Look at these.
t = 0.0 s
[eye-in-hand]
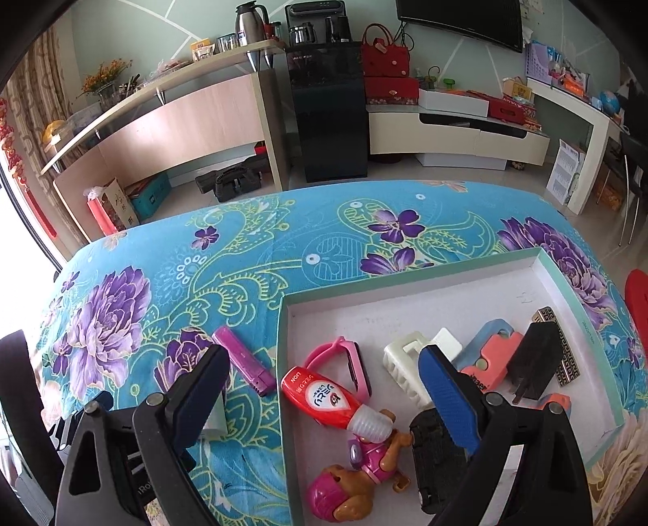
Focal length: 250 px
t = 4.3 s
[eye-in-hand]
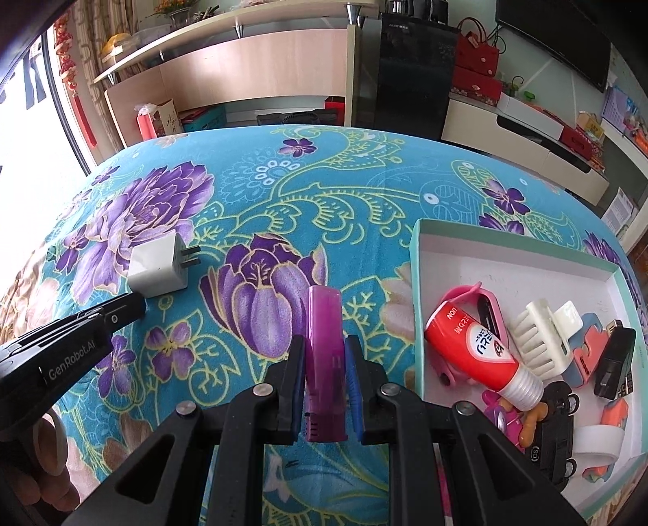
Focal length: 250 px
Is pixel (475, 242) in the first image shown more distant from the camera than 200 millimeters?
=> yes
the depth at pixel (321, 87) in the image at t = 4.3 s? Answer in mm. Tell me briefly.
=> Maybe 1082 millimeters.
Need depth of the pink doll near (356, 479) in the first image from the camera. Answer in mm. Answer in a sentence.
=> I'd estimate 103 millimeters.
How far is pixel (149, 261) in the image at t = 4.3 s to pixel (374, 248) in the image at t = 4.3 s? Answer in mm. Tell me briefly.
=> 167 millimeters or so.
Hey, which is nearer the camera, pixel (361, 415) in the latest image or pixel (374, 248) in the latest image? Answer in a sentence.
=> That's pixel (361, 415) in the latest image.
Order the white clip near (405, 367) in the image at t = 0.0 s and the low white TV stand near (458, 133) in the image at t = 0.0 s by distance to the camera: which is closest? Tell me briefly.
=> Looks like the white clip.
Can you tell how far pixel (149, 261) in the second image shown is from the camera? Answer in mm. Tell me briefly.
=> Roughly 148 millimeters from the viewpoint.
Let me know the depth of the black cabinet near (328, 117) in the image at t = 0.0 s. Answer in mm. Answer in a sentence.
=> The camera is 1013 millimeters from the black cabinet near (328, 117) in the image at t = 0.0 s.
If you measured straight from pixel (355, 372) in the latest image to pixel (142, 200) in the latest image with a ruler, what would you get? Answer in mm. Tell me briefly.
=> Around 299 millimeters, point to point.
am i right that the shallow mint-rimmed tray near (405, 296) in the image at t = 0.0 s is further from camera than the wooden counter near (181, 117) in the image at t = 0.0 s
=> no
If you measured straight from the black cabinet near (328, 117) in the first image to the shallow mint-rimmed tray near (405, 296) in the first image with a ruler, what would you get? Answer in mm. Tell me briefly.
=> Straight line: 1060 millimeters.
